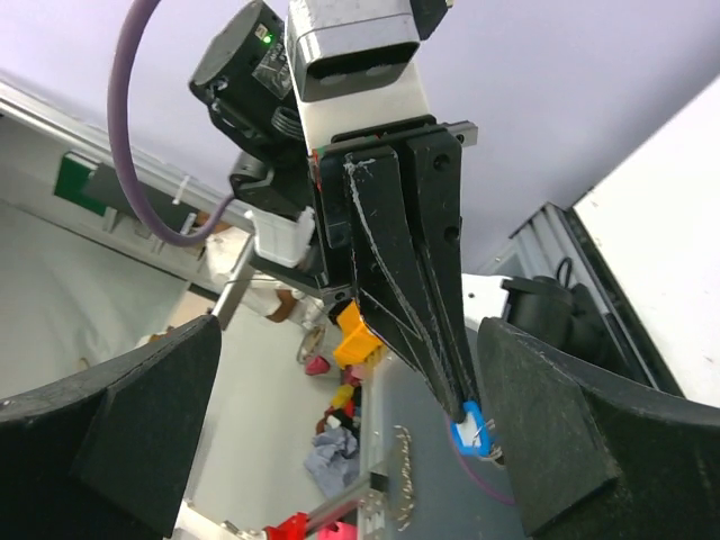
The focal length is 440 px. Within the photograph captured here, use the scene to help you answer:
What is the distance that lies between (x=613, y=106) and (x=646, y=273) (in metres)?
0.262

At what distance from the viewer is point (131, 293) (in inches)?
118.90

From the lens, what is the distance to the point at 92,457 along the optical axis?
0.248ft

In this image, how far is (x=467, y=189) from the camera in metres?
0.735

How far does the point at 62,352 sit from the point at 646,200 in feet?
9.596

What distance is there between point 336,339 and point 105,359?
1.410m

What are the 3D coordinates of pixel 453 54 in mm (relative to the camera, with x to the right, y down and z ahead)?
(131, -290, 597)

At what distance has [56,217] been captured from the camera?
2968mm

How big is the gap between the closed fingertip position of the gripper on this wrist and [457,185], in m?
0.083

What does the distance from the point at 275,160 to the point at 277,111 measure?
57mm

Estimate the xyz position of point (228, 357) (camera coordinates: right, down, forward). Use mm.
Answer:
(-797, 550, 2741)

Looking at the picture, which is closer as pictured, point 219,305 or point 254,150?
point 254,150

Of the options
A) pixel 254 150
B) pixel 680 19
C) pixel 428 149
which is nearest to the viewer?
pixel 428 149

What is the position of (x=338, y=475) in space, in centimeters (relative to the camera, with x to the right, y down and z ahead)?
(-10.4, 110.5, 235.5)

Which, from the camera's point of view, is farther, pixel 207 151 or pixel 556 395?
pixel 207 151

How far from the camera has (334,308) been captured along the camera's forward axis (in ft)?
5.041

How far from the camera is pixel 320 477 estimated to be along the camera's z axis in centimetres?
239.8

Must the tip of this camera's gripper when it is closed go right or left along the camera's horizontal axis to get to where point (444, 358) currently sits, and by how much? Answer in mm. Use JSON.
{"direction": "right", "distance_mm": 41}

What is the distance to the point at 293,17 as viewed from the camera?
0.149 m

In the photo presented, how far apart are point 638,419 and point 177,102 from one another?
27.84 inches

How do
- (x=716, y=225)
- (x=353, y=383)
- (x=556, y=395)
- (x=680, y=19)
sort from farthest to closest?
(x=353, y=383)
(x=680, y=19)
(x=716, y=225)
(x=556, y=395)

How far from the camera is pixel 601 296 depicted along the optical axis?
0.571 meters

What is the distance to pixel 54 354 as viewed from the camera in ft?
8.249

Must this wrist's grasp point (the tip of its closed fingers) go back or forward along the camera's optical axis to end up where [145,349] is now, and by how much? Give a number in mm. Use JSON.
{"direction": "back", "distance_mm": 44}

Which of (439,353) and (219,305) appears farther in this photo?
(219,305)

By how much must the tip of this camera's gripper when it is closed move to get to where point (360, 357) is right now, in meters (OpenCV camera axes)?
(0.010, 0.200, 0.945)

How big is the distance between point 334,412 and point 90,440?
2.687 m
